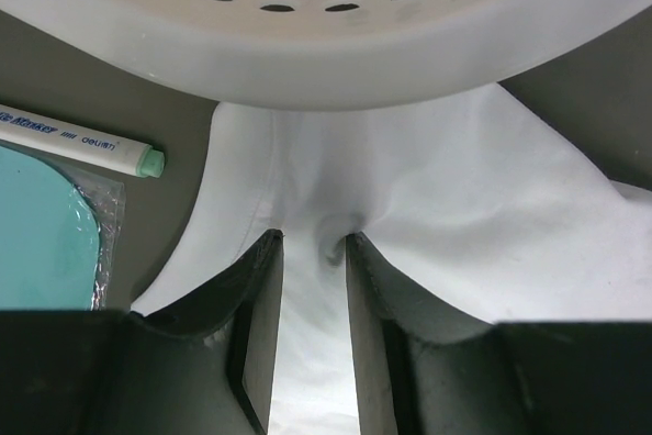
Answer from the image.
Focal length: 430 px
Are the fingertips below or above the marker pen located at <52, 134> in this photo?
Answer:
Below
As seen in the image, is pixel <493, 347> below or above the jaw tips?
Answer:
Below
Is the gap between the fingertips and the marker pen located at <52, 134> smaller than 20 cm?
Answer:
Yes
